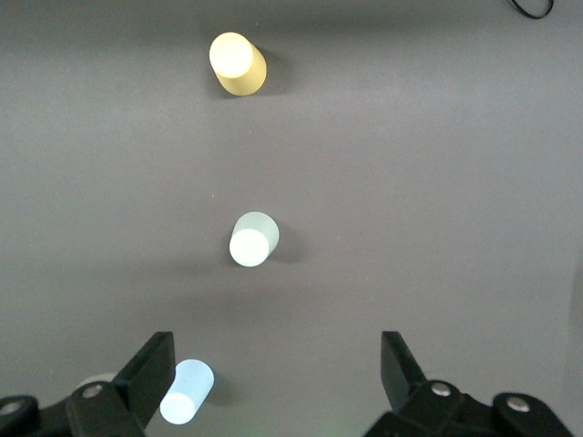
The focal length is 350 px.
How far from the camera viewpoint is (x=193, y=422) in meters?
0.662

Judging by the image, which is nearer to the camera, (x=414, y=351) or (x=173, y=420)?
(x=173, y=420)

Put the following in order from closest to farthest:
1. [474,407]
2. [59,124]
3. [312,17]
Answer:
[474,407] < [312,17] < [59,124]

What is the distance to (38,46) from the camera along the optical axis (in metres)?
0.539

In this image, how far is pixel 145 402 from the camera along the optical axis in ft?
0.409

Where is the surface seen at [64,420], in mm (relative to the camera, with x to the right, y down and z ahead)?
(-66, 57, 100)

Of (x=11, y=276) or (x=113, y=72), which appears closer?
(x=113, y=72)

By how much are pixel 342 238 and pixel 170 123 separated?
33.4cm

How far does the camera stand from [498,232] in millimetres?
577

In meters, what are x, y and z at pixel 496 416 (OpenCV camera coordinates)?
(0.057, 0.055, 0.097)

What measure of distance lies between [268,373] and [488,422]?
1.947ft

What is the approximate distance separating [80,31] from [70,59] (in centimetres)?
4.5

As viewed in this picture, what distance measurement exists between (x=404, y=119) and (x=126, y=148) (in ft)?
1.462

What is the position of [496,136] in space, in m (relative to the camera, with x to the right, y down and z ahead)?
(0.316, -0.131, 0.548)

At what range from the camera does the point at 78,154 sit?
570 millimetres

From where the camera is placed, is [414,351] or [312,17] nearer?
[312,17]

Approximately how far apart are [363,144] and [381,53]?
0.137 meters

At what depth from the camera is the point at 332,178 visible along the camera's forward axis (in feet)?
1.861

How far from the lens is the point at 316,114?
1.799 feet

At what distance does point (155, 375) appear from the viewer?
132mm

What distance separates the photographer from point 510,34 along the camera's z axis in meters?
0.519

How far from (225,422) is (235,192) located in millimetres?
438

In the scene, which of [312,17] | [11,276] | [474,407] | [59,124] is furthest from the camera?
[11,276]
